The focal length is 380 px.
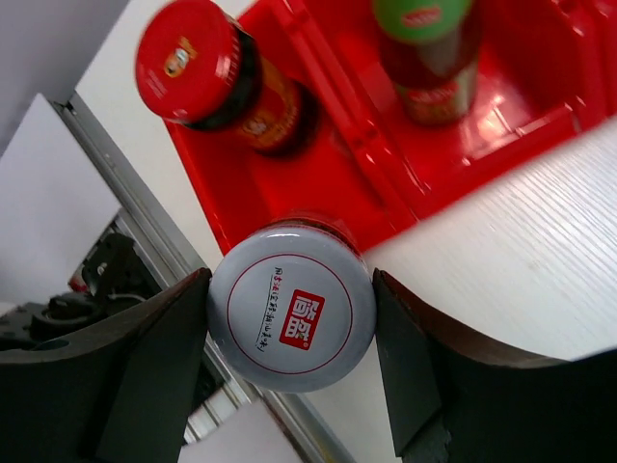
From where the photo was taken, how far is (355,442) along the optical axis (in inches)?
11.88

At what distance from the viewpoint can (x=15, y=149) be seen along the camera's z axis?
0.460m

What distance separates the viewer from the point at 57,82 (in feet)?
1.476

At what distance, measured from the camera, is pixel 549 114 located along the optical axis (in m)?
0.211

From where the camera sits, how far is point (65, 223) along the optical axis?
1.402 ft

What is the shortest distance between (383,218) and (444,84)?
0.090 m

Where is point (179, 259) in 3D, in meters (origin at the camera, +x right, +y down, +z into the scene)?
(-0.127, 0.022, 0.372)

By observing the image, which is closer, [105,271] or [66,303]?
[66,303]

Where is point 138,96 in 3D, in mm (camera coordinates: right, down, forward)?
(-179, -147, 393)

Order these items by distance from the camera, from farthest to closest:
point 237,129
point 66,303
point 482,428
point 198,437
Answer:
point 198,437 → point 66,303 → point 237,129 → point 482,428

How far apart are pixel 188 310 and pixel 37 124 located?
1.518 ft

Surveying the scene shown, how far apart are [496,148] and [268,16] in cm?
16.5

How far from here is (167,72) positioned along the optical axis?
0.201m

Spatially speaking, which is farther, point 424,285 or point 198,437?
point 198,437

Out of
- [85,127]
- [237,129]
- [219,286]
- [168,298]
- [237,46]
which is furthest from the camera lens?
[85,127]

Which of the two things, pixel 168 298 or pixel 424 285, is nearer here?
pixel 168 298

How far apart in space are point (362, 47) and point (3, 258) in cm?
49.9

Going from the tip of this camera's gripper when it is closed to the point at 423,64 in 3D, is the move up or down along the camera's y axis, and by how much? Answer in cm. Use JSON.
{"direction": "up", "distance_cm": 9.6}

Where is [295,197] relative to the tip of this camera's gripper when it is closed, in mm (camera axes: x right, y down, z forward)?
(-5, -50, 170)

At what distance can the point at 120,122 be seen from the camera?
402mm

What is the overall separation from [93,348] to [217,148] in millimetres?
254

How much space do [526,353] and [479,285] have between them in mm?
208

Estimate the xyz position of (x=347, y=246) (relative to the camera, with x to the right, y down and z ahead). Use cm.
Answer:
(1.3, 0.3, 13.0)

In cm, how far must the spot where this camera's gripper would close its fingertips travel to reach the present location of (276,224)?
2.6

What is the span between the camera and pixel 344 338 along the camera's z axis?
0.422 feet

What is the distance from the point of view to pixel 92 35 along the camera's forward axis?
43.5cm

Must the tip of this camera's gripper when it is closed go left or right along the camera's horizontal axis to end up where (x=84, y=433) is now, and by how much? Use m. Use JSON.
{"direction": "left", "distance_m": 0.032}
